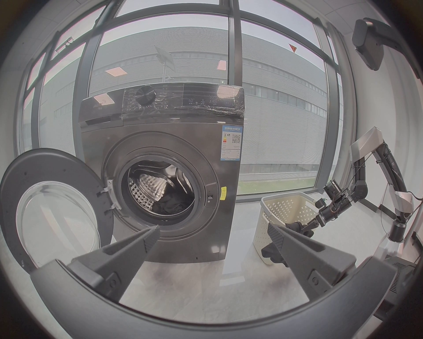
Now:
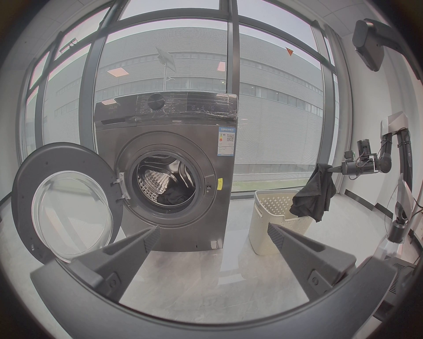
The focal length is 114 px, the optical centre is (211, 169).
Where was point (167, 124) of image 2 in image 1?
[160, 122]
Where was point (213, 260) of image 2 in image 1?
[215, 273]
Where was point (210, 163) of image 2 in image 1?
[212, 169]
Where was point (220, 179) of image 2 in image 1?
[223, 188]
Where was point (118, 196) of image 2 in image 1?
[107, 207]
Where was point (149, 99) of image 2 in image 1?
[138, 93]
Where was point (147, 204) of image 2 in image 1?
[140, 215]
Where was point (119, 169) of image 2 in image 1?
[108, 176]
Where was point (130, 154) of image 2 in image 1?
[119, 159]
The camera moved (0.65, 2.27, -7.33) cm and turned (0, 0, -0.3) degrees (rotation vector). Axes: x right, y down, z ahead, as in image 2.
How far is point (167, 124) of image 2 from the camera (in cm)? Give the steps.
In image 1: (160, 122)
Lens distortion: too large to triangulate
Estimated depth ≈ 37.9 cm
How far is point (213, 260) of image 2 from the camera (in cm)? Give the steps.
In image 1: (215, 273)
Lens distortion: too large to triangulate
Estimated depth ≈ 56.6 cm
